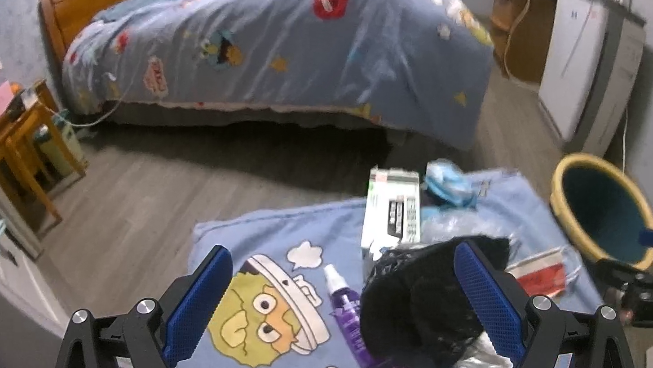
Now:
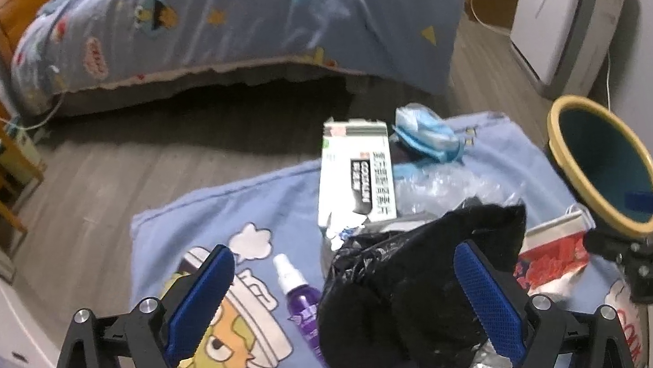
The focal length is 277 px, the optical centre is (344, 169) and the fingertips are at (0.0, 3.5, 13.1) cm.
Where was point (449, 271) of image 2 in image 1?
[452, 279]
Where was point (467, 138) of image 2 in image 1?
[481, 190]
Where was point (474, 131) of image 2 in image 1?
[488, 184]
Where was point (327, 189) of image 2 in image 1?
[369, 221]
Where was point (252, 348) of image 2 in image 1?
[297, 333]
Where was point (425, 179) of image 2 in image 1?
[444, 219]
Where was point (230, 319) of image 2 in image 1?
[281, 310]
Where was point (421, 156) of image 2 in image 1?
[443, 202]
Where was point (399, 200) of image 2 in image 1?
[423, 234]
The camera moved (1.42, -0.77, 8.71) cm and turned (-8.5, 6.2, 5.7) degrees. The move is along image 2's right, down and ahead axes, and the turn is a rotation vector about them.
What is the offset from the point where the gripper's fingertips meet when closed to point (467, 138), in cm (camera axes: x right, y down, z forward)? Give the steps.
In image 1: (481, 190)
Lens distortion: too large to triangulate
Estimated depth: about 31.1 cm
Right of the camera: about 14.9 cm
Down from the camera: about -3.7 cm
From the fingertips = (right, down, depth) - fingertips = (14.9, -3.7, 31.1) - (0.0, 3.5, 13.1) = (14.9, -7.2, 18.0) cm
Between the fingers? no
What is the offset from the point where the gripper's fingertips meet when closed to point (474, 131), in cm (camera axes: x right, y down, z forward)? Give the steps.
In image 1: (488, 184)
Lens distortion: too large to triangulate
Estimated depth: about 31.9 cm
Right of the camera: about 16.3 cm
Down from the camera: about -4.7 cm
From the fingertips = (right, down, depth) - fingertips = (16.3, -4.7, 31.9) - (0.0, 3.5, 13.1) = (16.3, -8.2, 18.8) cm
Between the fingers? no
